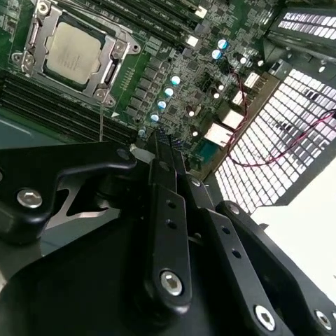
Q: How far away does the cpu at 73,53 sit from the point where this was shot?
A: 0.386m B: 0.242m
A: B
Q: how wide the cpu at 73,53 is?
A: 0.046m B: 0.082m C: 0.146m
A: A
